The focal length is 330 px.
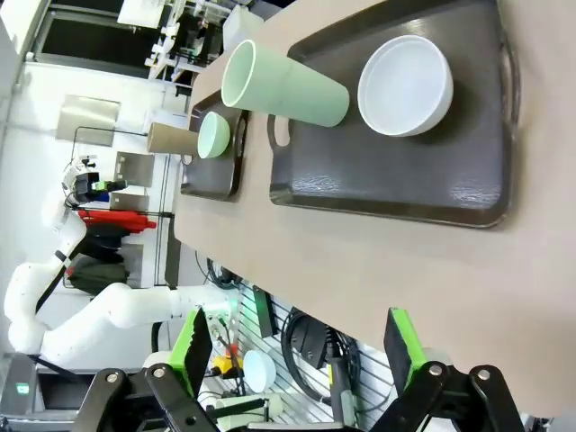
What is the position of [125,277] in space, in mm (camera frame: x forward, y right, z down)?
(3770, -2138, 701)

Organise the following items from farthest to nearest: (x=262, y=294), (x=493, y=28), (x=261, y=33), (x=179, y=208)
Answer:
(x=179, y=208), (x=262, y=294), (x=261, y=33), (x=493, y=28)

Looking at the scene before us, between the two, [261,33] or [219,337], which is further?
[219,337]

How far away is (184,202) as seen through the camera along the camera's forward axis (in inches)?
41.16

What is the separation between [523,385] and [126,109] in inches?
169.97

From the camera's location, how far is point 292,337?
2.392 feet

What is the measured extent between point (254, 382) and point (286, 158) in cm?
57.9

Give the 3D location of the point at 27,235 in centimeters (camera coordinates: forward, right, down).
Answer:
(306.9, -325.2, 15.4)

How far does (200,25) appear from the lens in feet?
9.121

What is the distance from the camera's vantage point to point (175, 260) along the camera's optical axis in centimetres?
397.0

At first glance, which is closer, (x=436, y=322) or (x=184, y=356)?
(x=184, y=356)

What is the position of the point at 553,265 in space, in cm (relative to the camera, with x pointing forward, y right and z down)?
(21.7, 22.6, 3.7)

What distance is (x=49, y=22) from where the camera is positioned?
8.599ft

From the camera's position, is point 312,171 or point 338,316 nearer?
point 338,316

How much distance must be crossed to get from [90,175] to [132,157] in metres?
3.270

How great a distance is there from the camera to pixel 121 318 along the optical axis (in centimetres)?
79.0

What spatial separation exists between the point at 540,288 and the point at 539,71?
0.666 feet

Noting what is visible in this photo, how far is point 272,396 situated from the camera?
748 millimetres

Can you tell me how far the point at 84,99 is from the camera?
3.207 m

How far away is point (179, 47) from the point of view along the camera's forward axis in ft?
8.685

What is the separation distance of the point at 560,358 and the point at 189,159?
102.6 centimetres

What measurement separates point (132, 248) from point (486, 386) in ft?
14.559

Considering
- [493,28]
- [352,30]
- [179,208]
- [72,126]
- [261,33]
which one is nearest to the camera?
[493,28]
